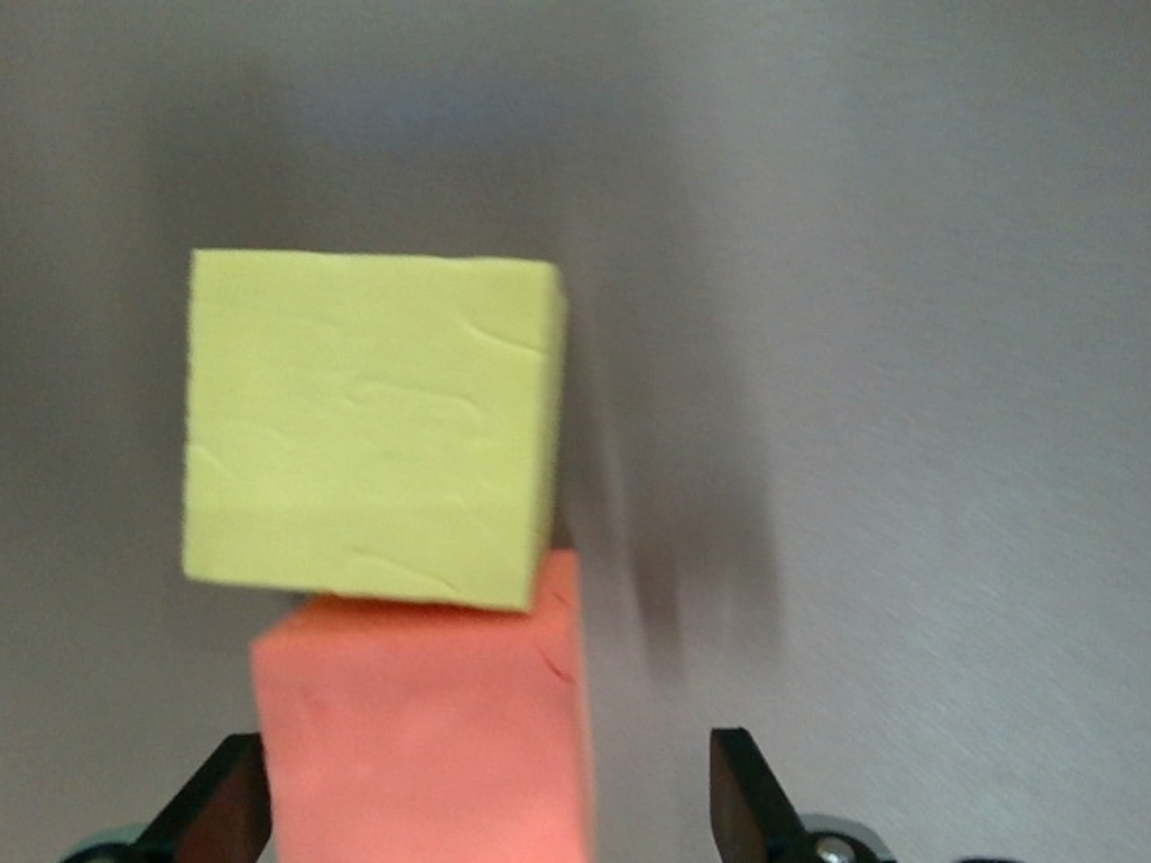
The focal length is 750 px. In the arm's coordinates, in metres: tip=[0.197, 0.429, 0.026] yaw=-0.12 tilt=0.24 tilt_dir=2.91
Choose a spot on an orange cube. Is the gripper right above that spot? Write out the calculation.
Orange cube: at (430, 767)
Spot straight below the gripper: (490, 740)
Offset right in the picture ≈ 0.000 m
Offset up in the picture ≈ 0.010 m, ignoring height (the point only appears below the landing spot because of the viewpoint)
Picture right, in the arm's axes = (cos(yaw), sin(yaw)) = (cos(-0.12), sin(-0.12)) = (0.993, -0.120)
Picture up, in the arm's axes = (-sin(yaw), cos(yaw)) = (0.120, 0.993)
Move = offset right * picture right + offset up * picture up = 0.000 * (0.993, -0.120) + 0.010 * (0.120, 0.993) = (0.001, 0.010) m
Goal = tip + move = (0.197, 0.429) + (0.001, 0.010) = (0.198, 0.439) m
Length of the move = sqrt(0.001^2 + 0.010^2) = 0.010 m
Lined up (within 0.02 m)? 0.010 < 0.02, so yes
